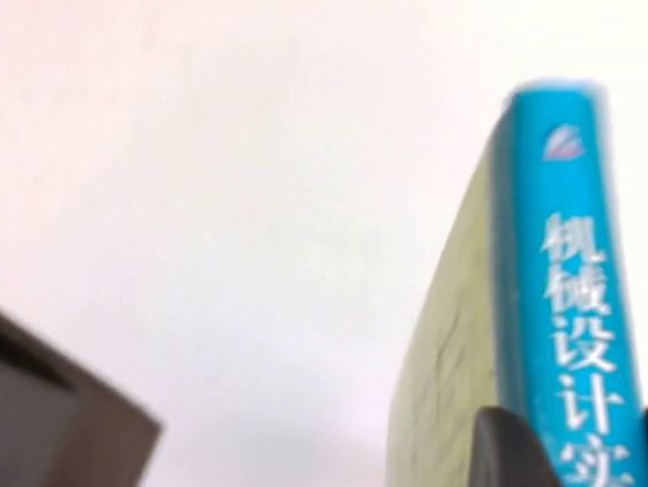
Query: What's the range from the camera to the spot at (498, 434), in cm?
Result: Roughly 9.8 centimeters from the viewpoint.
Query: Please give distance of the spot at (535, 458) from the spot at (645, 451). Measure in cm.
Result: My estimate is 2.9 centimeters.
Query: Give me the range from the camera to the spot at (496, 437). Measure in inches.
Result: Approximately 3.8 inches.
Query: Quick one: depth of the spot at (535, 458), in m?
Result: Estimated at 0.091 meters.
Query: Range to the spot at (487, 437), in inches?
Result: 3.9 inches, roughly.
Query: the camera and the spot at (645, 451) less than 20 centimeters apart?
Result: yes
